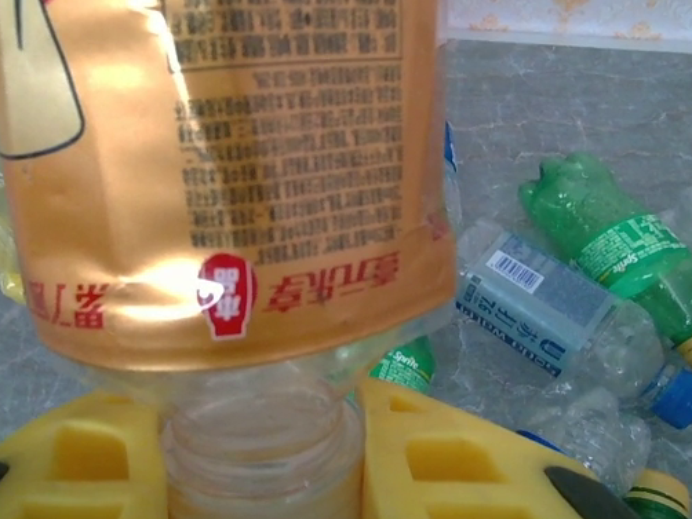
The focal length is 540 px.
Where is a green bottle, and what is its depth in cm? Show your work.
Position in the image: (594, 223)
Endpoints: (606, 286), (665, 226)
Span in pixels = √((665 - 606)² + (286 - 226)²) = 84 px
Actual span ≈ 5.3 cm
Distance = focal length × actual span / span in pixels = 540 × 5.3 / 84 = 34.1 cm
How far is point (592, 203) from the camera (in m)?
0.362
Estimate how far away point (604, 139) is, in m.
0.459
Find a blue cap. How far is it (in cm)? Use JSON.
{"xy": [684, 401], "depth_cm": 29.6}
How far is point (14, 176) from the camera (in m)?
0.054
